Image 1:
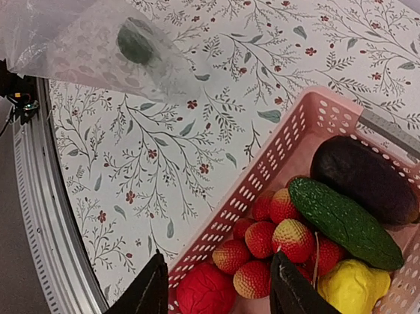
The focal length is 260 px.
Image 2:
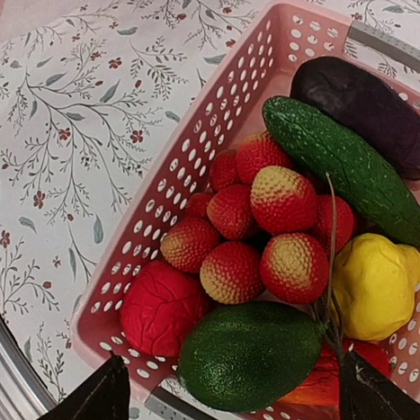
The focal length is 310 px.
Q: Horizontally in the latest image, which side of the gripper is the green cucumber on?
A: right
